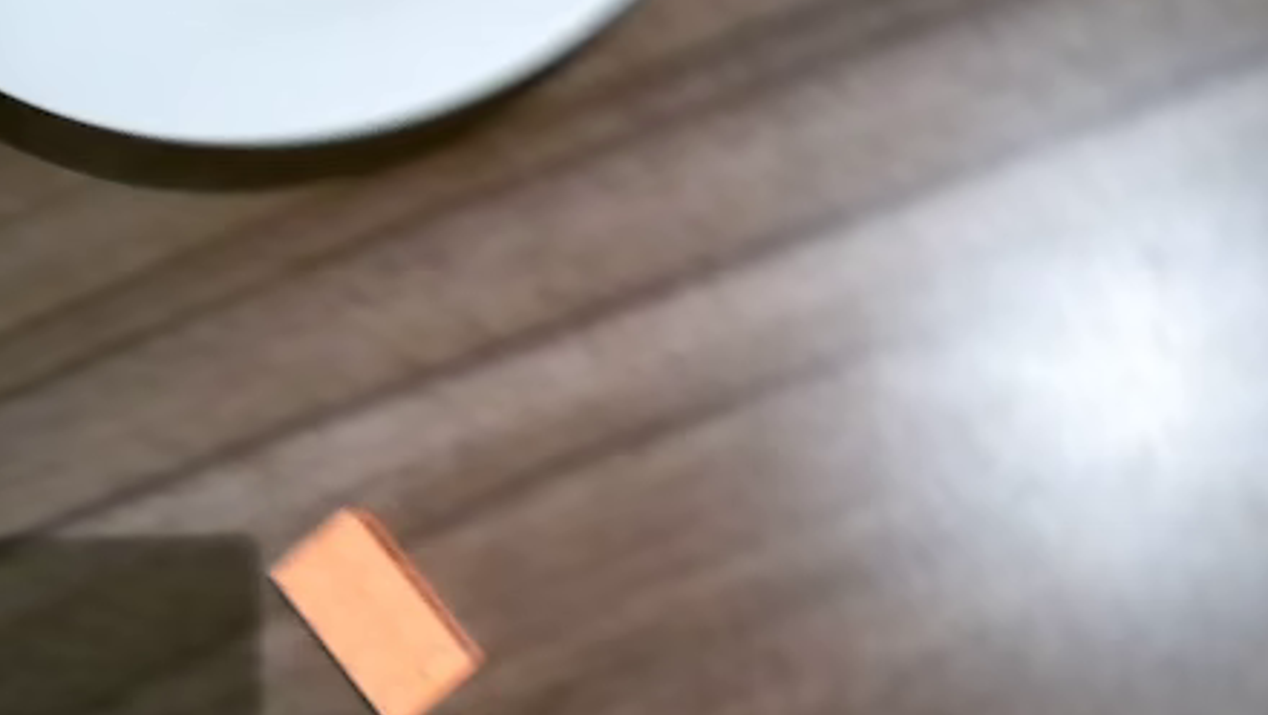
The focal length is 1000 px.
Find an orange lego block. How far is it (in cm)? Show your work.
Pixel: (350, 580)
Endpoints: (312, 535), (442, 700)
Size in pixels = sqrt((442 - 312)**2 + (700 - 535)**2) = 210 px
True size ~ 3.7 cm
Depth = focal length * true size / size in pixels = 1000 * 3.7 / 210 = 17.6 cm
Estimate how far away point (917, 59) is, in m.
0.188
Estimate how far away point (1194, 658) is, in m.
0.172
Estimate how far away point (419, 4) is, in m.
0.178
